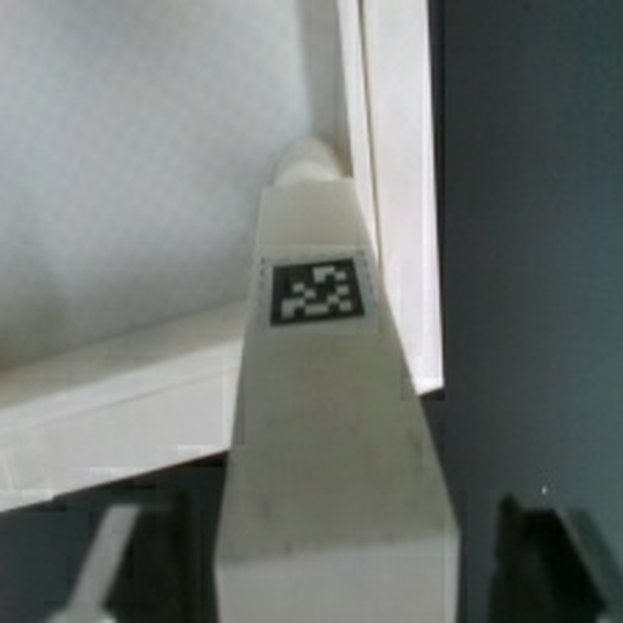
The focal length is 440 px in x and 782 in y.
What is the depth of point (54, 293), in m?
0.200
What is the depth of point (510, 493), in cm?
22.5
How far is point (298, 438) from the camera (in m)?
0.067
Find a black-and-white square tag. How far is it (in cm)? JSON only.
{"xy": [326, 287], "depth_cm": 9.9}
